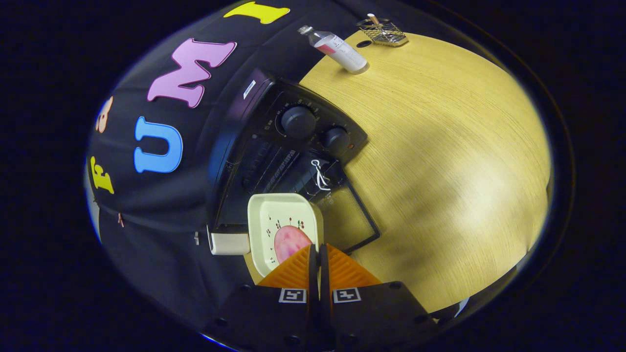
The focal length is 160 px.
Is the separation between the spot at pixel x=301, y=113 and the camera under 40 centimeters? yes
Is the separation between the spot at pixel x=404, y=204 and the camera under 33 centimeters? yes
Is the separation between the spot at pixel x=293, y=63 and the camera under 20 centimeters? no
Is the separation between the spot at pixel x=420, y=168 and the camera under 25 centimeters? yes
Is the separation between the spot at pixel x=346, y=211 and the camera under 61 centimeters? yes
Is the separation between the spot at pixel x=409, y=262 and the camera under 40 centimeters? yes
